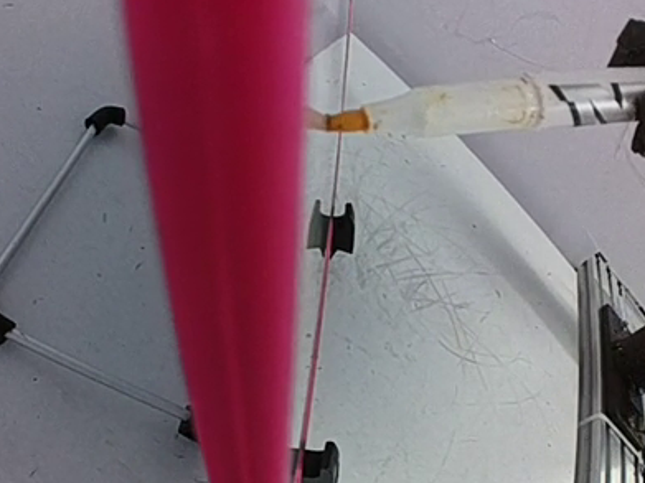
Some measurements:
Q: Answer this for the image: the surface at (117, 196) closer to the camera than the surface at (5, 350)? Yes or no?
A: no
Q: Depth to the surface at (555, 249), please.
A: 67.4 centimetres
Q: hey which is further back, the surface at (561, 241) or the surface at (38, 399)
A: the surface at (561, 241)
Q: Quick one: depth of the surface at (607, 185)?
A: 66.0 centimetres
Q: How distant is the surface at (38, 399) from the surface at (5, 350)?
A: 2.4 centimetres
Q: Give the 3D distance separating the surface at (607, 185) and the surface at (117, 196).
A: 61.1 centimetres
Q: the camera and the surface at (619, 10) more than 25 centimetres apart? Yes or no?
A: yes
